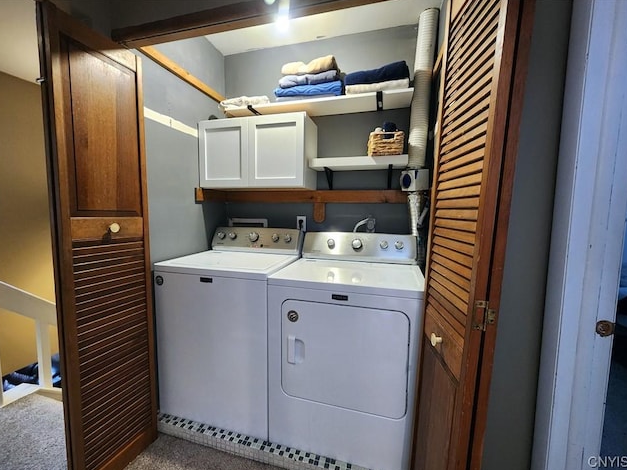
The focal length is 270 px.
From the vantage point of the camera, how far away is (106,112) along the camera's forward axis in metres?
1.25

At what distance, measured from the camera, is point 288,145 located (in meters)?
1.81

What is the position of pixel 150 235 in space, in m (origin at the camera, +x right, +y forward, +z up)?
(-0.96, 1.58, 0.00)

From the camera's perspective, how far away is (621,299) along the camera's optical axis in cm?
189

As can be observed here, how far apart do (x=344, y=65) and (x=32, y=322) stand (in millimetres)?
4439

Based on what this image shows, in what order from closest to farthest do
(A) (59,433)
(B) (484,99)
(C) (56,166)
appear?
(B) (484,99) → (C) (56,166) → (A) (59,433)

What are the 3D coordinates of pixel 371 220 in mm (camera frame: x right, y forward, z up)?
(429, 1998, 107)

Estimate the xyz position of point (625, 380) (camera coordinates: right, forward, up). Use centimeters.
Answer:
(197, 171, -92)

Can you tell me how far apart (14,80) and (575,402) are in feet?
14.7

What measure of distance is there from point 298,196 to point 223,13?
1183mm

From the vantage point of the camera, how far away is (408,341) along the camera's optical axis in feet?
4.05

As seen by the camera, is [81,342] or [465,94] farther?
[81,342]

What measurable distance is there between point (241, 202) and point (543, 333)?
2.08 m

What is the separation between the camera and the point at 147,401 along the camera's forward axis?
1.55m

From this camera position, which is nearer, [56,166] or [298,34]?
[56,166]

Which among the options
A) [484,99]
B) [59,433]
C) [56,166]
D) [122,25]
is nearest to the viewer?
[484,99]

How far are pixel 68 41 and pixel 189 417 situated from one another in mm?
1983

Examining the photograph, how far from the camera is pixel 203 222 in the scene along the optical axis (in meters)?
2.09

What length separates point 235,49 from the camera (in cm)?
221

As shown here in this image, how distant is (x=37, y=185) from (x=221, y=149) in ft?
8.16

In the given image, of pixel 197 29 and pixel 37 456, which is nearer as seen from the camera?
pixel 197 29

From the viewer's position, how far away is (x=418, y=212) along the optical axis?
1746 mm

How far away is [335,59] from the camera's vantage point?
197 centimetres
